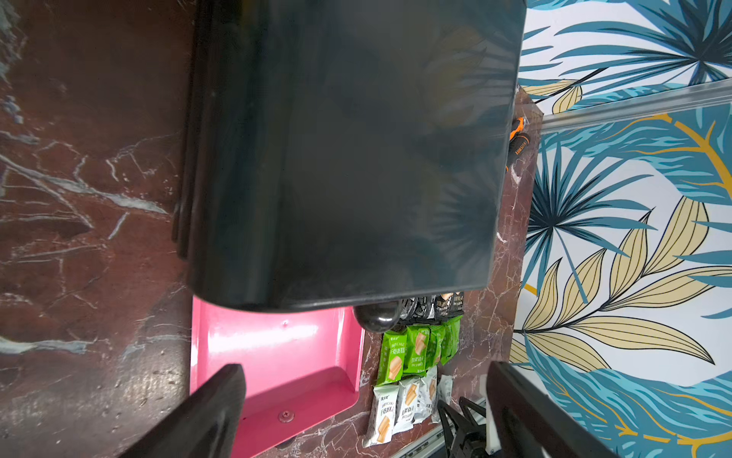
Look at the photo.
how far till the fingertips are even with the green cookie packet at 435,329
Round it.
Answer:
26 centimeters
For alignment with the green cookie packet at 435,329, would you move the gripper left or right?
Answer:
right
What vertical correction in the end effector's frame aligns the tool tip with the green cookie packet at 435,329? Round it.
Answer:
26 centimeters down
